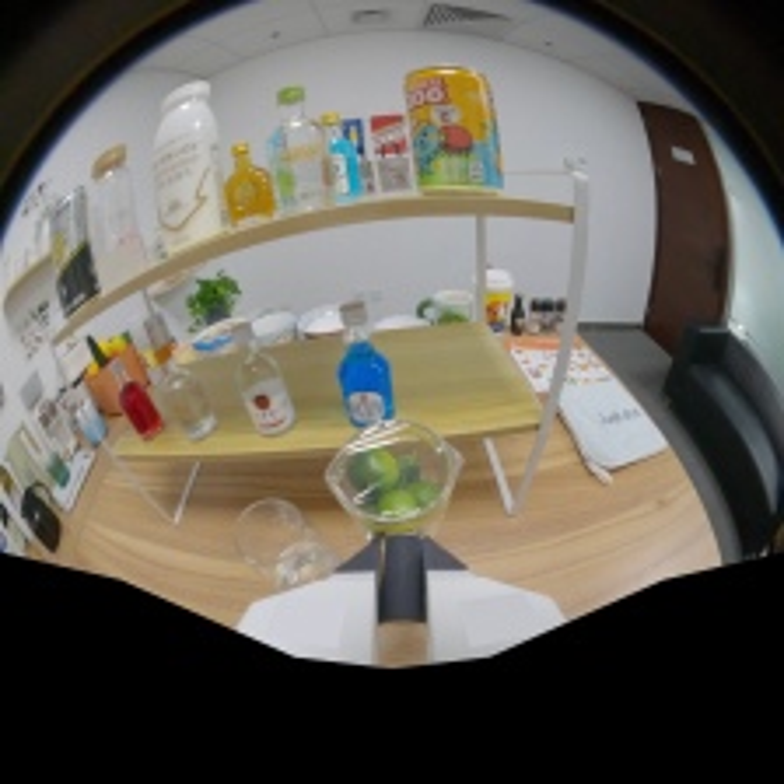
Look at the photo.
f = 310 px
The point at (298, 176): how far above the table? It's 35.2 centimetres up.
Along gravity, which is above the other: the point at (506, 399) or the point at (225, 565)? The point at (506, 399) is higher.
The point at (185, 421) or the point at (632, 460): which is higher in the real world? The point at (185, 421) is higher.
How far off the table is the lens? The camera is at 33.3 centimetres.
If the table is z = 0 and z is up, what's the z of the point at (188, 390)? It's 21.2 centimetres up.
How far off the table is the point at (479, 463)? Its height is 0.0 centimetres.
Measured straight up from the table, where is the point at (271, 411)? Its height is 18.7 centimetres.
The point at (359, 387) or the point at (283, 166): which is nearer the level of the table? It's the point at (359, 387).
